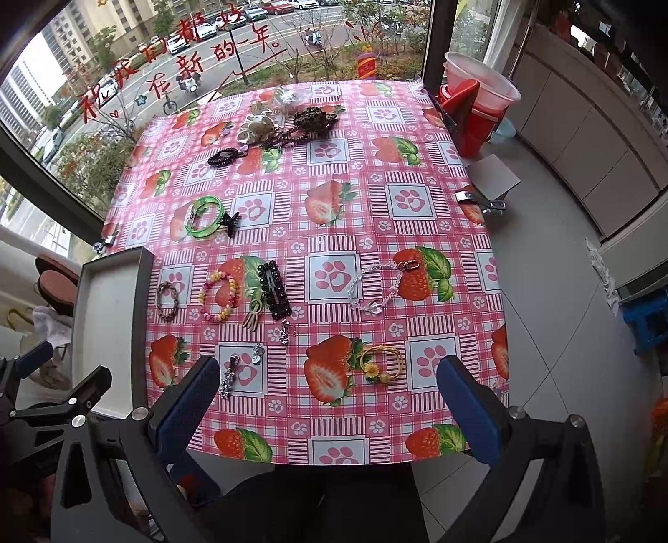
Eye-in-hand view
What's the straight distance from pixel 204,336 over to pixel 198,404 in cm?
about 27.5 centimetres

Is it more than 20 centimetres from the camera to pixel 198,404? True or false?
false

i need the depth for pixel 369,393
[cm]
about 29.9 centimetres

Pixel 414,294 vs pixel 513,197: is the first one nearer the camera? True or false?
true

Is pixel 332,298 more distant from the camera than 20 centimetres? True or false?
true

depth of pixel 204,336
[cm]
about 33.5 centimetres

